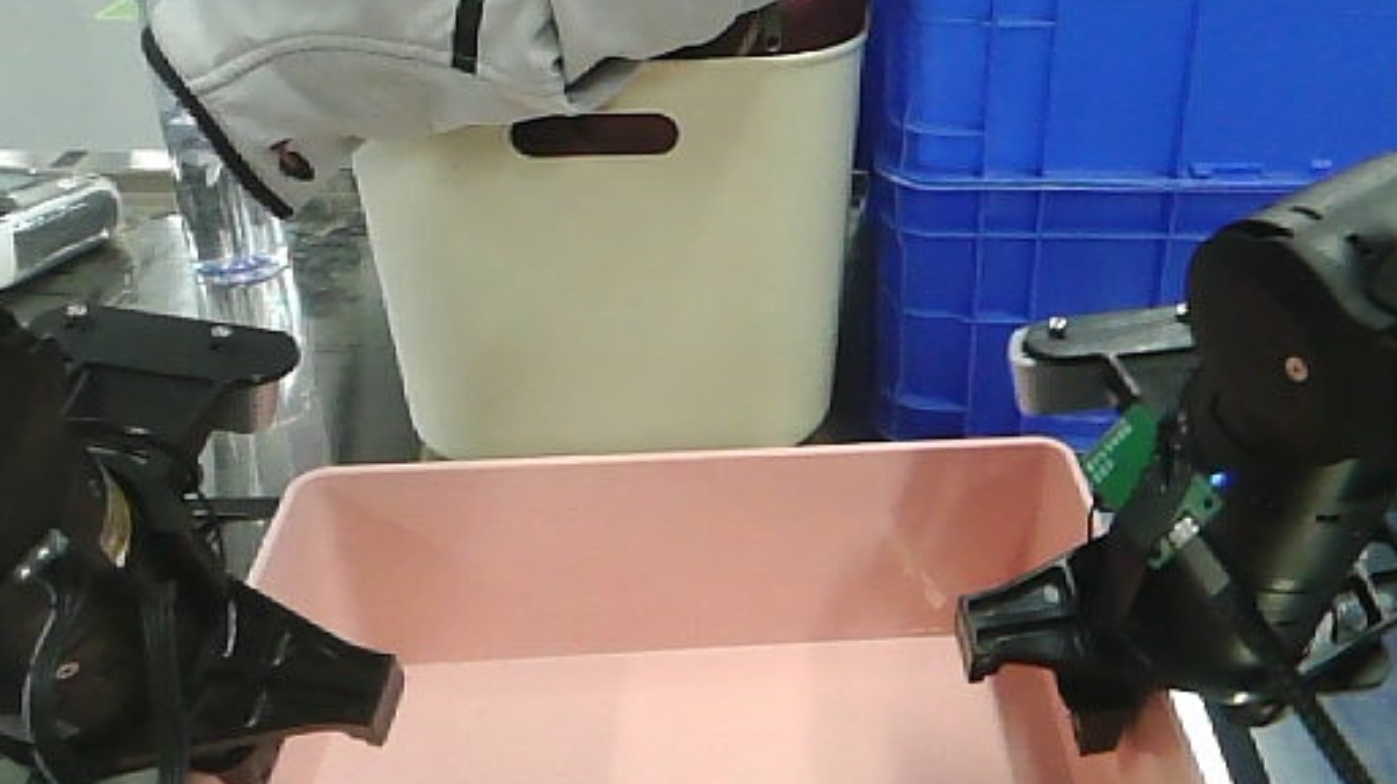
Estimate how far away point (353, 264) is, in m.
0.918
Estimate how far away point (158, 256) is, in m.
0.943
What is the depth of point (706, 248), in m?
0.648
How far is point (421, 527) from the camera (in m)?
0.559
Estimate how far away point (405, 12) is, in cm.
49.6
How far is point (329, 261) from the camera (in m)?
0.933
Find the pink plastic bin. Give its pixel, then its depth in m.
(625, 671), 0.583 m
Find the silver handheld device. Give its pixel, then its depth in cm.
(6, 223), 85.3 cm
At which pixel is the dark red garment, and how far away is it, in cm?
(831, 17), 63.8 cm
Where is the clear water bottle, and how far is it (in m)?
(237, 259), 0.895 m
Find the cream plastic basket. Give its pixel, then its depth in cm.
(652, 264), 64.9 cm
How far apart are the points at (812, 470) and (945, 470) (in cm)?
5.6
